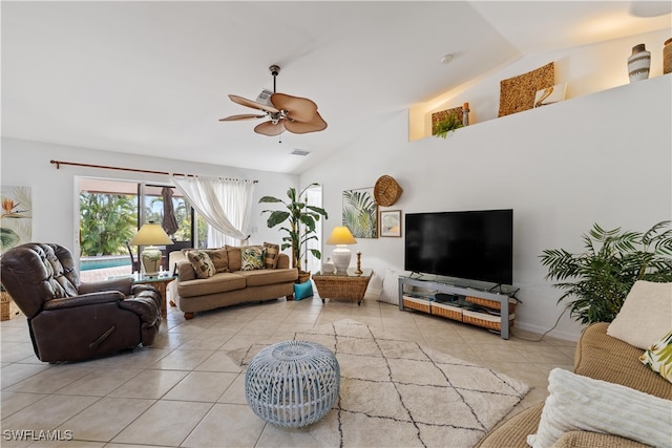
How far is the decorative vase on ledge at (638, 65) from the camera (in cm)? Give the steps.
Endpoints: (638, 44), (638, 81)
Real size ≈ 34.2 cm
Size in pixels = 81 - 44 = 37 px
Focal length ≈ 290 px
Depth = focal length × real size / size in pixels = 290 × 34.2 / 37 = 268.1 cm
